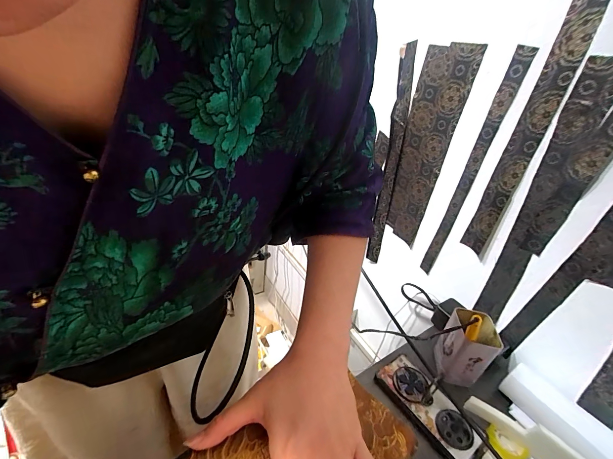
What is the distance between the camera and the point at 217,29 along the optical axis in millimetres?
168

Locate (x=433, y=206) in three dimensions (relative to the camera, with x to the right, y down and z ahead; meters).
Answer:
(0.274, -0.051, 0.640)

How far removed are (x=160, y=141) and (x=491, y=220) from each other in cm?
55.4

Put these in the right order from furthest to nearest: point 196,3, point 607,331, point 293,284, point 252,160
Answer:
1. point 293,284
2. point 607,331
3. point 252,160
4. point 196,3

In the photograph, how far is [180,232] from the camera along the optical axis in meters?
0.221

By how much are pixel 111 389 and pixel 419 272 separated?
62.4 centimetres

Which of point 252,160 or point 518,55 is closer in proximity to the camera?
point 252,160

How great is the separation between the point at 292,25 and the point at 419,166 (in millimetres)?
522

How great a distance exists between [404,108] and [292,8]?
524 millimetres

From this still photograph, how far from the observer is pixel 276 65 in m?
0.206

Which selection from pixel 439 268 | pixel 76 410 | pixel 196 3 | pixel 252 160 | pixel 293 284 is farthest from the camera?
pixel 293 284

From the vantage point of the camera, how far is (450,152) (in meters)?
0.583

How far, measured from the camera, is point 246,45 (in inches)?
7.52

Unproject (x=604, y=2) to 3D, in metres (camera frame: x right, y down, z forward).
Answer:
(0.386, -0.295, 0.384)

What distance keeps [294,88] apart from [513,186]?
0.458 m

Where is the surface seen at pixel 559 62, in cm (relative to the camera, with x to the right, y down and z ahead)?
(36.6, -24.2, 42.9)

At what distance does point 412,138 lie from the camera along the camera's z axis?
650 mm

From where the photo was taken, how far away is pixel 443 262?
2.091 feet

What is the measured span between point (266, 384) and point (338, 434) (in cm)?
7.5

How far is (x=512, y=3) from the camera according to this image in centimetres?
45.9

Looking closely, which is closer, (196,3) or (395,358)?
(196,3)

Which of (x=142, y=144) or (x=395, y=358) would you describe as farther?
(x=395, y=358)

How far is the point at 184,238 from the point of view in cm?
22.5
